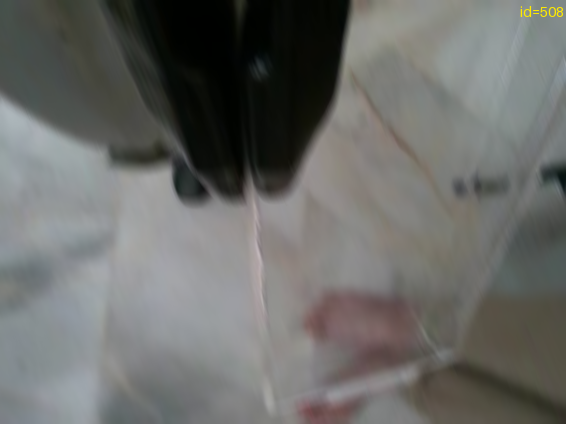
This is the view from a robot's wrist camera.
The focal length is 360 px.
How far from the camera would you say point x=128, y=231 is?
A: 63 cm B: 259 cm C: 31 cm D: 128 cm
A

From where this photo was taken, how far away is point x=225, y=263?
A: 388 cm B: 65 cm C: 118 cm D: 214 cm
B

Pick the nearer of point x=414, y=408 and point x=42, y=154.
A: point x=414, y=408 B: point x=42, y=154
A

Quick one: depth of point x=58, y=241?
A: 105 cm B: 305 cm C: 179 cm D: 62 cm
D

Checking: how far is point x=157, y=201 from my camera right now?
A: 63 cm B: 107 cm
A

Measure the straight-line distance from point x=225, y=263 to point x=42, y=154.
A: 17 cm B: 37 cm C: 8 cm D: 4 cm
B

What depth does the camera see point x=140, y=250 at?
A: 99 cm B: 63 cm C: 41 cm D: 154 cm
B

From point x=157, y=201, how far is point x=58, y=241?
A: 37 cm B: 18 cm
B

